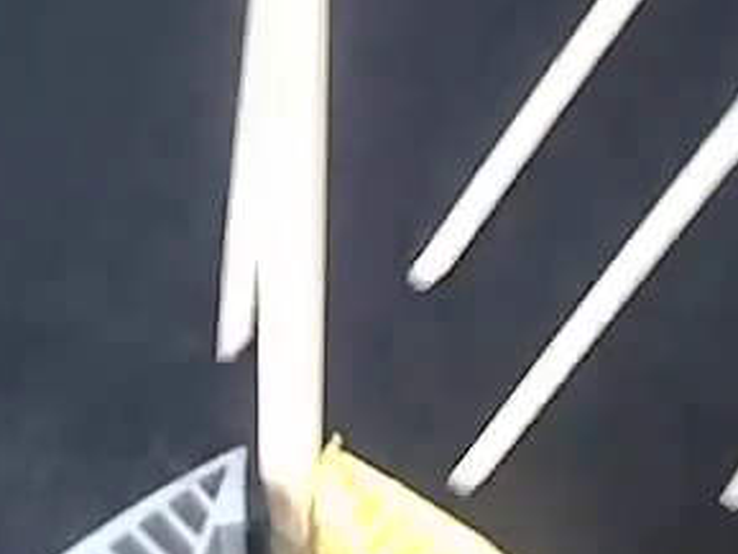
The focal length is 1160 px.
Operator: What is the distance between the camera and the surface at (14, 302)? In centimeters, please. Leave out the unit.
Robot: 23.6
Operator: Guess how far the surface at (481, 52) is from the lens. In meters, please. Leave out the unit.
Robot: 0.238
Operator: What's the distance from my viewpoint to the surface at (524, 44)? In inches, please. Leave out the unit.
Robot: 9.4
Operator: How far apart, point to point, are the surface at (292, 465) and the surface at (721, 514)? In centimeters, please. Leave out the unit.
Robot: 13.2
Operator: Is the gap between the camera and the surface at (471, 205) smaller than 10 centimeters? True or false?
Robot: false
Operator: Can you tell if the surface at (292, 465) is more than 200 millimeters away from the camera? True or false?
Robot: false
